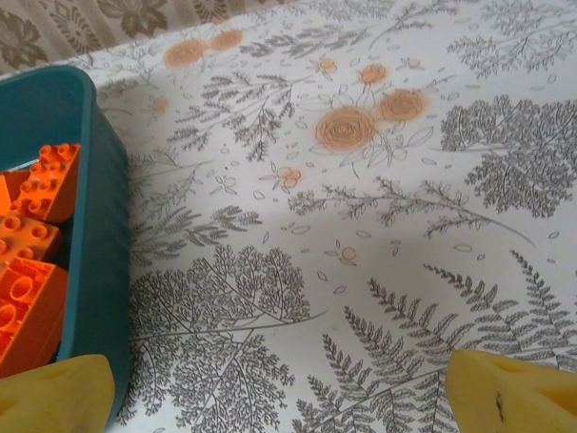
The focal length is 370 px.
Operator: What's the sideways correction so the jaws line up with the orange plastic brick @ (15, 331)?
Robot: For the orange plastic brick @ (15, 331): 13.5 cm to the left.
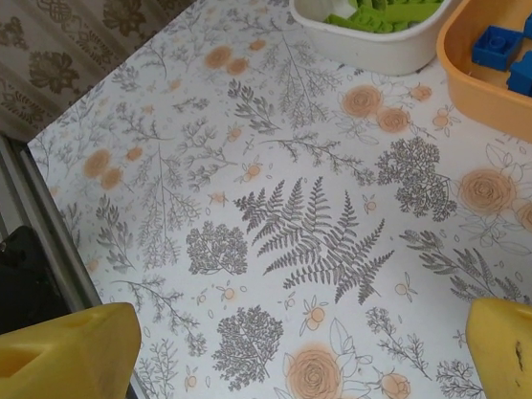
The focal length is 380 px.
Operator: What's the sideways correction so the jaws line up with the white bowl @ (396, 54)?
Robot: For the white bowl @ (396, 54): 9.0 cm to the right.
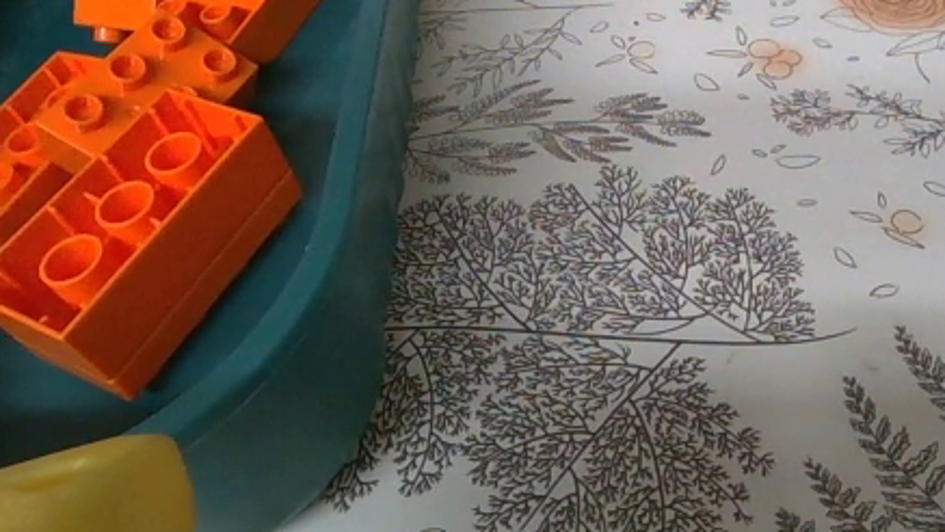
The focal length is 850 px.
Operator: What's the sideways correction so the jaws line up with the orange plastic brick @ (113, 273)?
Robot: For the orange plastic brick @ (113, 273): 10.6 cm to the left.
